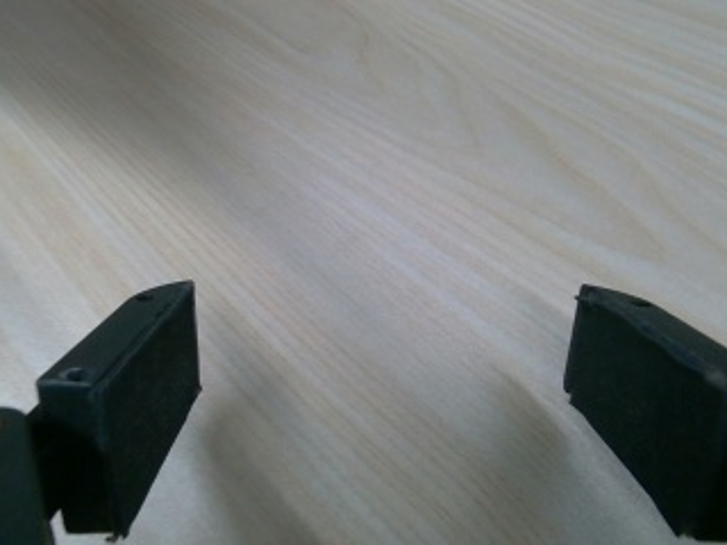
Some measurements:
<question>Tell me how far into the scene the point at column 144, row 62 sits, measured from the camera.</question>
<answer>0.166 m from the camera.</answer>
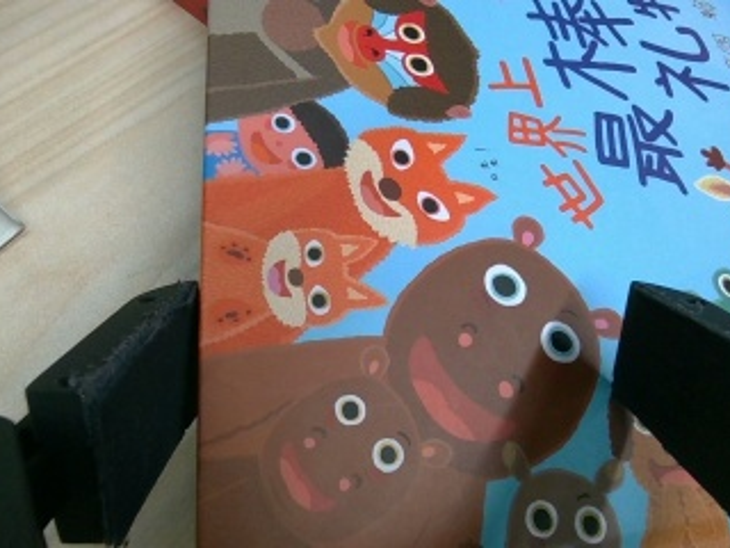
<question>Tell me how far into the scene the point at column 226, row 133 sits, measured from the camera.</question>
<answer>0.095 m from the camera.</answer>
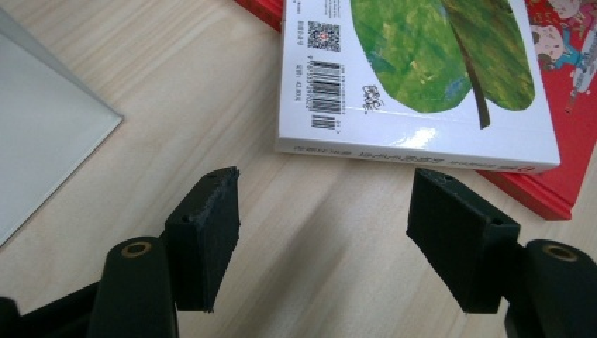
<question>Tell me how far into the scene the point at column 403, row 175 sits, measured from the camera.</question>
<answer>0.152 m from the camera.</answer>
